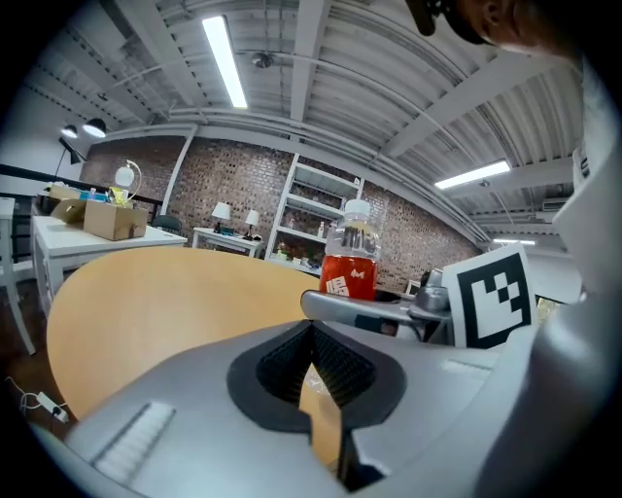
From the camera's viewpoint, the farther of the spot at (409, 228) and the spot at (412, 179) is the spot at (409, 228).
From the camera's viewpoint, the farther of the spot at (189, 231) and the spot at (353, 340) is the spot at (189, 231).
The spot at (203, 246) appears at a camera distance of 209 cm.
Looking through the camera, the spot at (286, 201) is about 214 cm away.
The estimated depth of the spot at (213, 199) from the camera is 212 cm.
The vector from the spot at (203, 246) to the spot at (189, 231) has a length of 43 cm.
